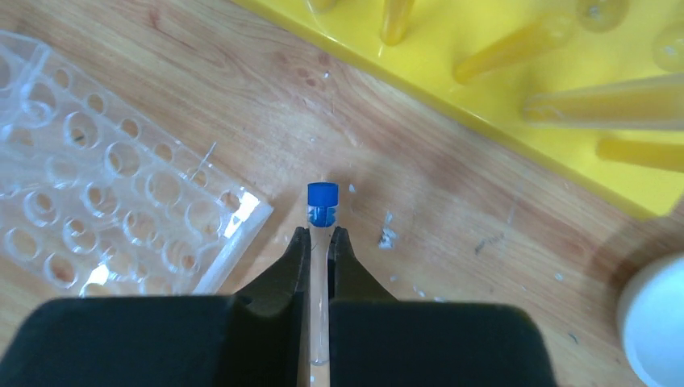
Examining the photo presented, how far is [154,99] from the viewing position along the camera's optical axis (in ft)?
0.523

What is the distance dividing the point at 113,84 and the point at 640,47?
0.718 feet

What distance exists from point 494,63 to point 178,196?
0.144 metres

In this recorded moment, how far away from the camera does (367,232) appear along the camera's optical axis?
16.3 centimetres

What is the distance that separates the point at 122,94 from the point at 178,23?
4.3 cm

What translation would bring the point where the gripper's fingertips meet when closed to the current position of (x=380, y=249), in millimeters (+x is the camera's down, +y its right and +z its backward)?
(8, 25, -15)

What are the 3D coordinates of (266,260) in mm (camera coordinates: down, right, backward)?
(33, -35, -169)

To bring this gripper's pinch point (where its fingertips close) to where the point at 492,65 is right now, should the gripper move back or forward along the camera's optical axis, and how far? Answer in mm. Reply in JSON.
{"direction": "back", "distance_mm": 45}

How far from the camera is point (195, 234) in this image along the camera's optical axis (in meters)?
0.169

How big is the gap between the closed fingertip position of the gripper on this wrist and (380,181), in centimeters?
3.6

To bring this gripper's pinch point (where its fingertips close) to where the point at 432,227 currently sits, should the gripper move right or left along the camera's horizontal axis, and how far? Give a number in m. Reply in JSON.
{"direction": "right", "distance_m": 0.049}

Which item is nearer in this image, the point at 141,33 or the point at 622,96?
the point at 622,96

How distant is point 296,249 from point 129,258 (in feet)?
0.362

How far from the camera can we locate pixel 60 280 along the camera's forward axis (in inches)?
7.10

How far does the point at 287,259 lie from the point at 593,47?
135 millimetres

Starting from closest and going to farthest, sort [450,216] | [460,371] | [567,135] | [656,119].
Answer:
1. [460,371]
2. [656,119]
3. [567,135]
4. [450,216]

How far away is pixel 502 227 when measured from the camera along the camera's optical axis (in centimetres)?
15.7

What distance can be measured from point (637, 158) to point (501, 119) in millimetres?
46

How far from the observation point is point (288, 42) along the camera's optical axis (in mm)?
150

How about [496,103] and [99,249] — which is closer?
[496,103]

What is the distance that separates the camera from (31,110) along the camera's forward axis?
163 millimetres

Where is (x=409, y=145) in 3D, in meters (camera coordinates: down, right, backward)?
(-0.020, 0.031, -0.154)

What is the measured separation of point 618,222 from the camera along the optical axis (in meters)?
0.153

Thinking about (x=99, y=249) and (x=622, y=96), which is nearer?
(x=622, y=96)

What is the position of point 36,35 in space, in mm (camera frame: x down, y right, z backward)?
(-72, -139, -158)

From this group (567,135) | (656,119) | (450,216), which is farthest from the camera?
(450,216)

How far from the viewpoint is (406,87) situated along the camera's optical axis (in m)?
0.144
